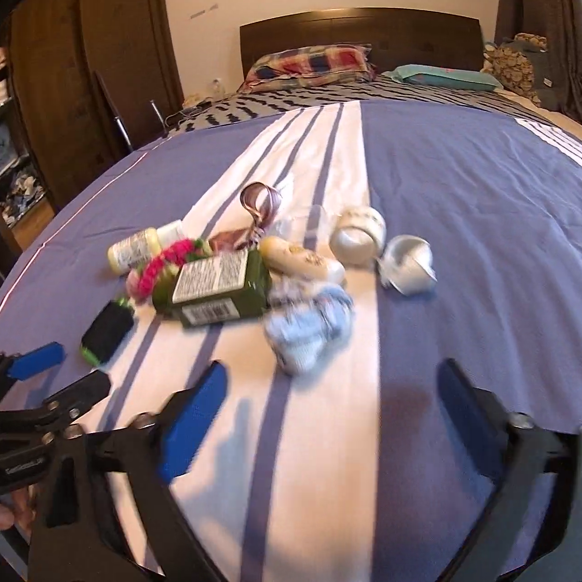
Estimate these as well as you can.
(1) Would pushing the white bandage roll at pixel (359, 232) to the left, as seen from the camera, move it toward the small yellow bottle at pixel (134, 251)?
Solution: Yes
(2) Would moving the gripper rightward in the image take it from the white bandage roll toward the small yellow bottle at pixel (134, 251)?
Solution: No
